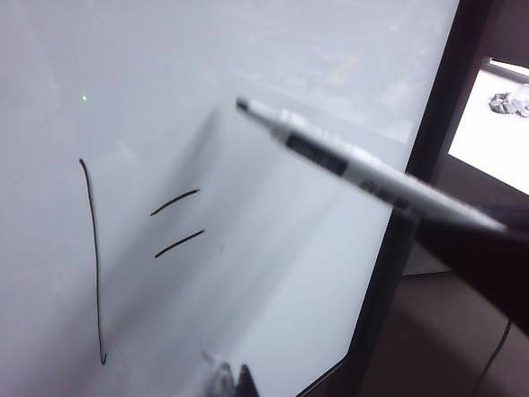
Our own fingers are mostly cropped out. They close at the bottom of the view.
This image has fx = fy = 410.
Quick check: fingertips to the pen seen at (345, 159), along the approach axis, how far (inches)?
3.6
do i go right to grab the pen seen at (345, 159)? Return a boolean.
True
